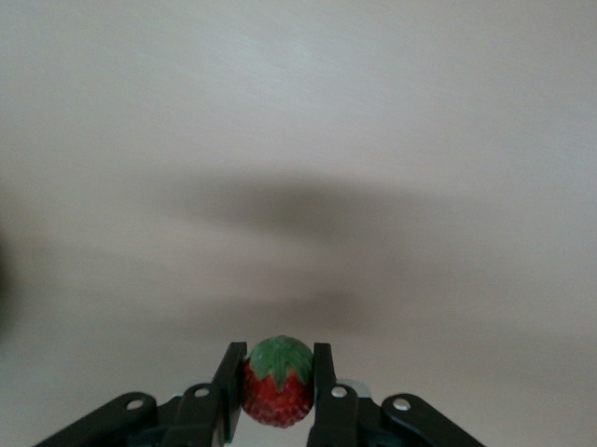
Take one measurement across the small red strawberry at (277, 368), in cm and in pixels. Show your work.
Actual span ≈ 3.3 cm
Edges: (277, 336), (277, 426)
Span in pixels = 426 − 336 = 90 px
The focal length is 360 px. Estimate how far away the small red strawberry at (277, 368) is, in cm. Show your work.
Depth = focal length × actual span ÷ span in pixels = 360 × 3.3 ÷ 90 = 13.2 cm
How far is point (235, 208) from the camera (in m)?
0.233
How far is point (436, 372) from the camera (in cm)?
26.2
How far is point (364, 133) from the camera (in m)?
0.220
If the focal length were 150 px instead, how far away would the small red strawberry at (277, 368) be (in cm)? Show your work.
Depth = focal length × actual span ÷ span in pixels = 150 × 3.3 ÷ 90 = 5.5 cm
